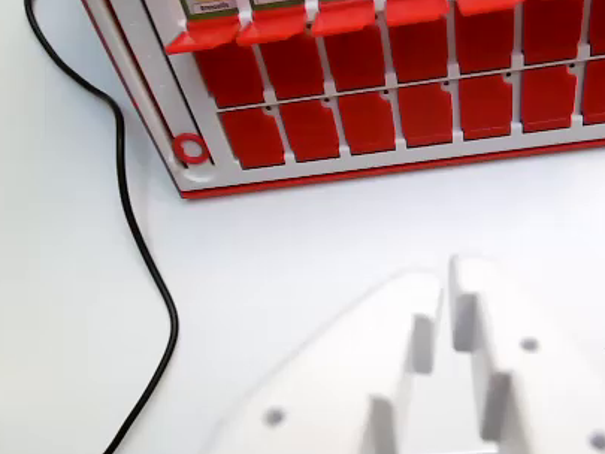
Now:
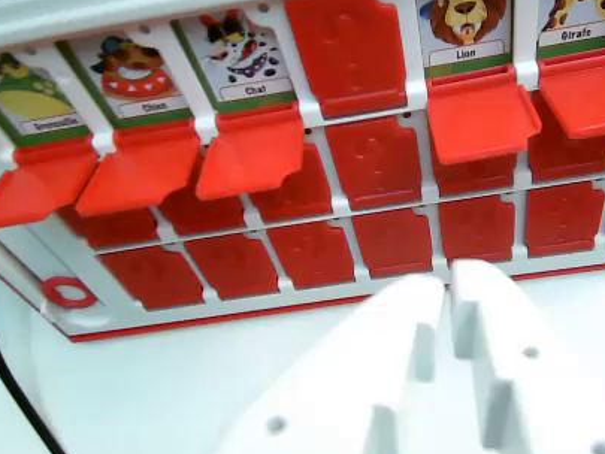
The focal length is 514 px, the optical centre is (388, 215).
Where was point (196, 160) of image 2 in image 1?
[301, 32]
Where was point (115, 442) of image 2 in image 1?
[211, 275]
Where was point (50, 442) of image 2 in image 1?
[162, 274]
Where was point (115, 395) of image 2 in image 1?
[213, 240]
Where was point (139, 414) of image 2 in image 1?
[230, 255]
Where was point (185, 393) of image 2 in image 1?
[265, 240]
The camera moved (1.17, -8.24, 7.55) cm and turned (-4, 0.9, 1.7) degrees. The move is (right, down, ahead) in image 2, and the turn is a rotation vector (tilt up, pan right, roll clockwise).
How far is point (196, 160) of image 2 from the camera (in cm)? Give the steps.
Match in image 1: (301, 32)
Lens distortion: small
Corrected for the turn = (301, 32) rotated by (4, -0.9, -1.7) degrees = (284, -7)
Shift in y = -7 - 160 = -167 px
Pixels from centre = -7 - 215 = -222 px
Depth = (focal length * move down - pixels from centre * move ahead) / shift = (514 * (-8.24) - (-222) * 7.55) / (-167) = (-4235.36 - (-1676.1)) / (-167) = -2559.26 / (-167) = 15.3 cm
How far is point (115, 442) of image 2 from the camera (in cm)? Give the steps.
Match in image 1: (211, 275)
Lens distortion: small
Corrected for the turn = (211, 275) rotated by (4, -0.9, -1.7) degrees = (204, 244)
Shift in y = 244 - 442 = -198 px
Pixels from centre = 244 - 215 = 29 px
Depth = (focal length * move down - pixels from centre * move ahead) / shift = (514 * (-8.24) - 29 * 7.55) / (-198) = (-4235.36 - 218.95) / (-198) = -4454.31 / (-198) = 22.5 cm
